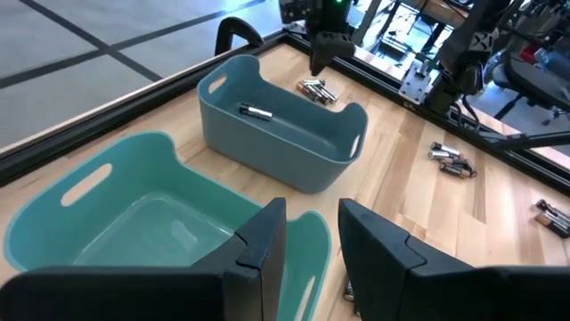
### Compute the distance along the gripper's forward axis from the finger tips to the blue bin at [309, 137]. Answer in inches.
Estimated 13.3 in.

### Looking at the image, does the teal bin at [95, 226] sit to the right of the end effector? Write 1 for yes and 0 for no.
0

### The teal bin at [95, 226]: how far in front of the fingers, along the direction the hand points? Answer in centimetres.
Approximately 12.7 cm.

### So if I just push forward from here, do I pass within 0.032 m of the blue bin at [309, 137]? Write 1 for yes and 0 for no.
0

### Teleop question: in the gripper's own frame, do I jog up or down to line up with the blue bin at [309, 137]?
In the gripper frame, pointing straight at the blue bin at [309, 137] requires the gripper to move down.

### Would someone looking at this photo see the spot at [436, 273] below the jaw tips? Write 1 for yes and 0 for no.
1.

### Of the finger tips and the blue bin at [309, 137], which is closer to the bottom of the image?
The finger tips are nearer the bottom of the image than the blue bin at [309, 137].

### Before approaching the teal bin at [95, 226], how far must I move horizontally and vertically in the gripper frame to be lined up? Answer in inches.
Move the gripper 7.3 in to the left and 3.4 in down.

